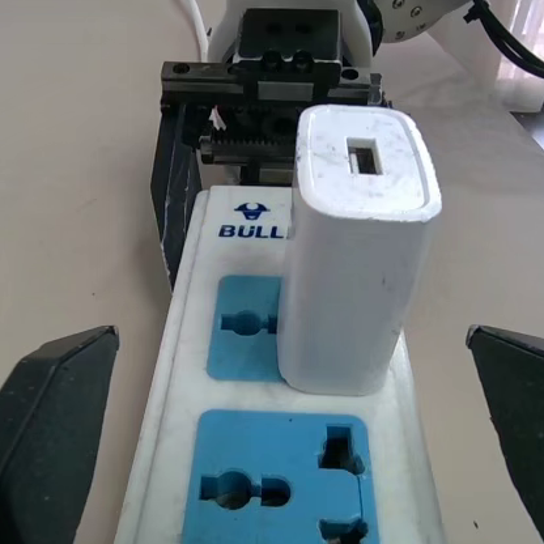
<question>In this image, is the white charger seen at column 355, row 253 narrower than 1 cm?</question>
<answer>nope</answer>
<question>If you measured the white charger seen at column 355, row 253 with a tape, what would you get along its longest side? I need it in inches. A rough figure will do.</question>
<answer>Somewhere around 2 in.</answer>
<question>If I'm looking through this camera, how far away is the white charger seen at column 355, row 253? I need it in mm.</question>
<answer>85 mm, roughly.</answer>
